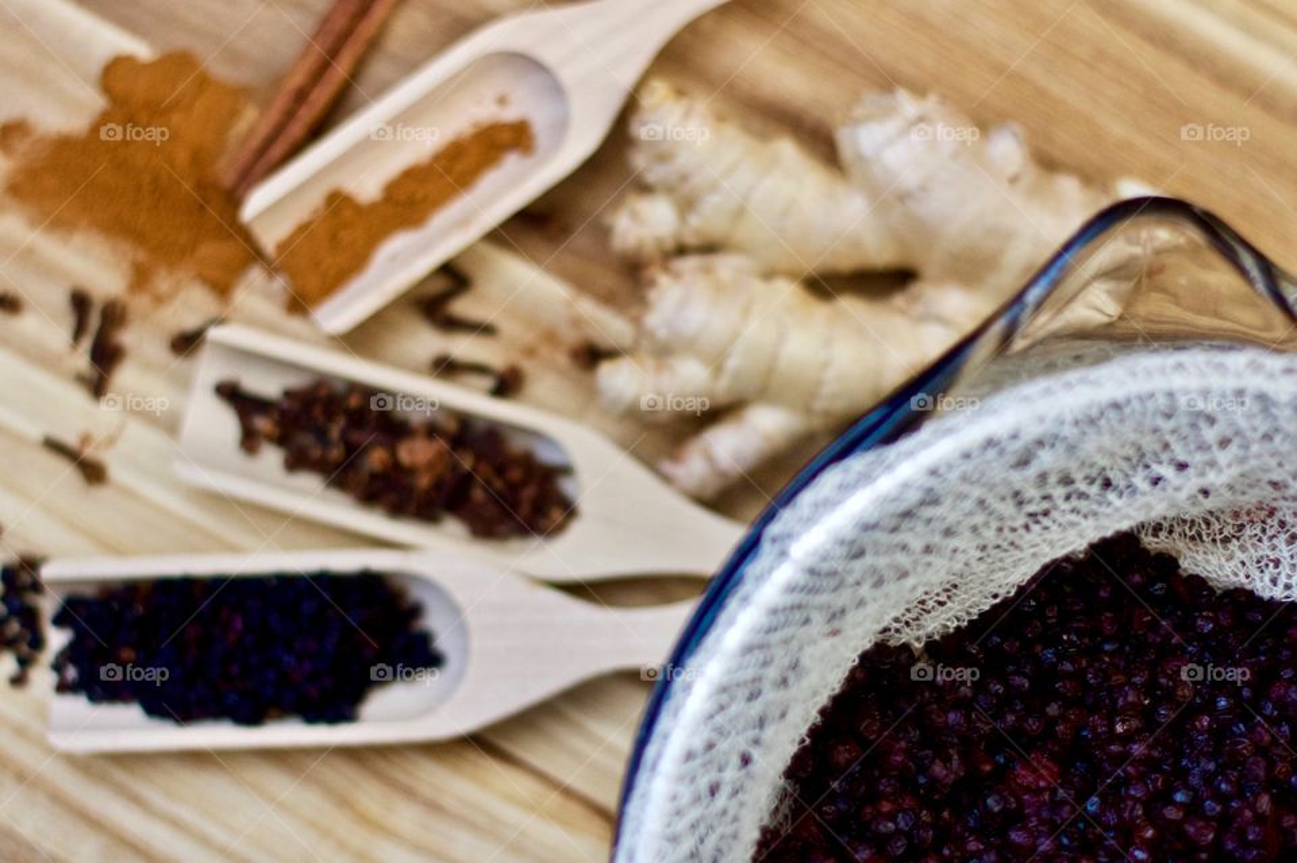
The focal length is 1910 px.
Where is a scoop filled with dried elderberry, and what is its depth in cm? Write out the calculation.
Position in the image: (318, 647)
Edge pixels: (58, 658), (674, 636)
Size in the image = sqrt((674 - 58)^2 + (658 - 636)^2) = 616 px
Actual size ≈ 9.5 cm
Distance from the camera = focal length * actual size / size in the image = 1910 * 9.5 / 616 = 29.5 cm
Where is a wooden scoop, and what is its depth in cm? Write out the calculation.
Position in the image: (410, 708)
Edge pixels: (53, 702), (680, 627)
Size in the image = sqrt((680 - 53)^2 + (702 - 627)^2) = 631 px
Actual size ≈ 9.7 cm
Distance from the camera = focal length * actual size / size in the image = 1910 * 9.7 / 631 = 29.4 cm
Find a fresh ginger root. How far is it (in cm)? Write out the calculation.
Position in the image: (805, 232)
Edge pixels: (599, 370), (1073, 176)
Size in the image = sqrt((1073 - 599)^2 + (370 - 176)^2) = 512 px
Actual size ≈ 7.8 cm
Distance from the camera = focal length * actual size / size in the image = 1910 * 7.8 / 512 = 29.1 cm
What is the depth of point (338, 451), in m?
0.30
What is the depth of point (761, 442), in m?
0.29
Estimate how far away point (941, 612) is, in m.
0.24
